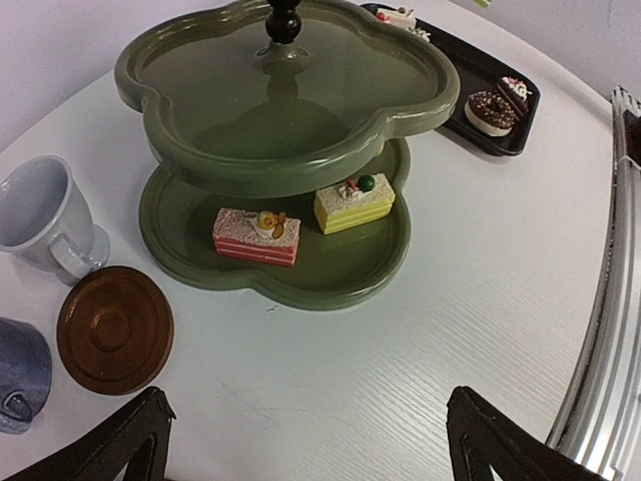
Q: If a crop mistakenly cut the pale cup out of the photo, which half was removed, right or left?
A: left
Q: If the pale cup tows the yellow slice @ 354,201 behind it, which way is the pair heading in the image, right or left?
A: left
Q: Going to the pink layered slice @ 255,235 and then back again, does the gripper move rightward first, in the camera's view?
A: no
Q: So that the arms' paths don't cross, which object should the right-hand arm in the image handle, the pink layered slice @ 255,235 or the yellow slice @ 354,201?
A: the yellow slice
